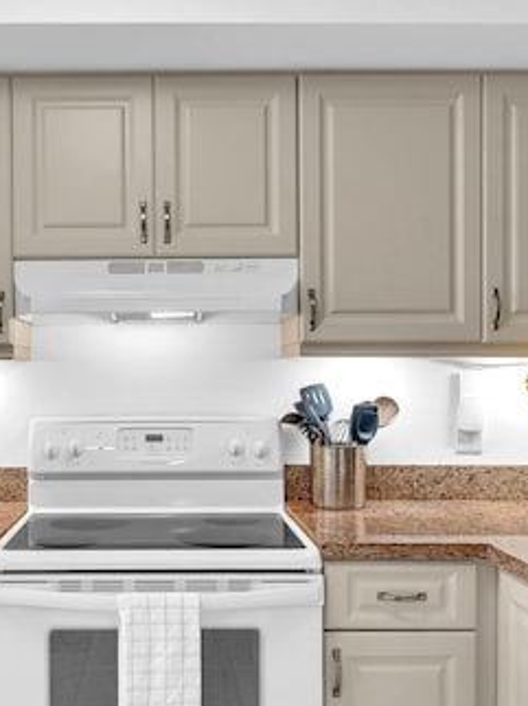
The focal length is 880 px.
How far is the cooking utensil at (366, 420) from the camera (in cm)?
256.1
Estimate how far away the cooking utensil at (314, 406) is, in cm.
259.4
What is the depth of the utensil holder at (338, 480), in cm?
255.9
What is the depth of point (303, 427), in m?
2.61
